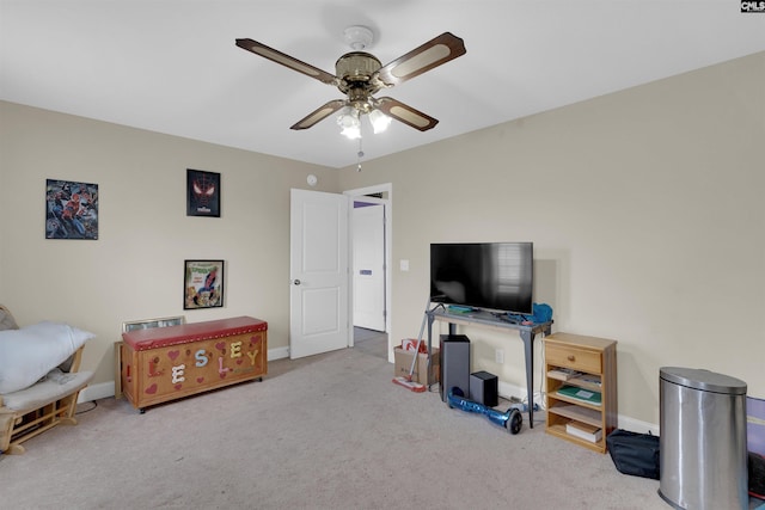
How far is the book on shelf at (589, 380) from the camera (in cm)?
257.4
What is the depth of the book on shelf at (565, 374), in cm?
261.1
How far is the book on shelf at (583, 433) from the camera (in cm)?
248.2
